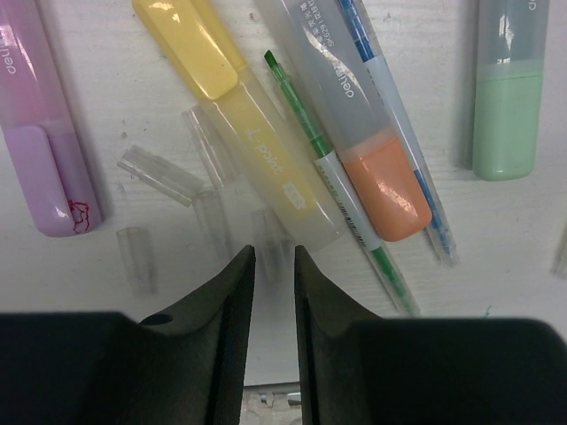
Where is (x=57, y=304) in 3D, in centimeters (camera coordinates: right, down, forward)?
(-10.9, 4.2, 16.0)

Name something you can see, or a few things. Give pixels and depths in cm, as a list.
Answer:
- yellow marker [248,150]: 13.4 cm
- orange marker [359,124]: 13.0 cm
- green pen [323,159]: 14.0 cm
- green marker [507,97]: 13.0 cm
- blue pen [407,140]: 14.3 cm
- purple marker [49,159]: 12.5 cm

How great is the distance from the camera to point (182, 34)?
0.382ft

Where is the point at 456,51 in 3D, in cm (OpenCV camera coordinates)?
(6.8, -6.6, 13.8)

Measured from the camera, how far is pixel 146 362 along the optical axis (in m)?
0.04

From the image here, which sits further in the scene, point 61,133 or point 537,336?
point 61,133

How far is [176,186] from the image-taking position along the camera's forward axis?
0.15 m

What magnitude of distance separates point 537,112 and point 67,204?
18.5cm

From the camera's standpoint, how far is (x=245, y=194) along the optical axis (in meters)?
0.15

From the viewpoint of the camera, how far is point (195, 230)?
153 mm

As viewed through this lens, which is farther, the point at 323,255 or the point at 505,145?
the point at 323,255

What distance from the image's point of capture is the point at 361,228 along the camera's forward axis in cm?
15.3

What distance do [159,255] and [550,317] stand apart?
0.20 meters

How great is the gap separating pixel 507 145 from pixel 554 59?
4.4 centimetres

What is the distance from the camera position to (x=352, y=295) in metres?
0.17

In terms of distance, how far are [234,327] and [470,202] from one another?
0.395 ft

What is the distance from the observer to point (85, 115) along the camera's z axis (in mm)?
136

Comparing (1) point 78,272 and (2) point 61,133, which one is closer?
(2) point 61,133
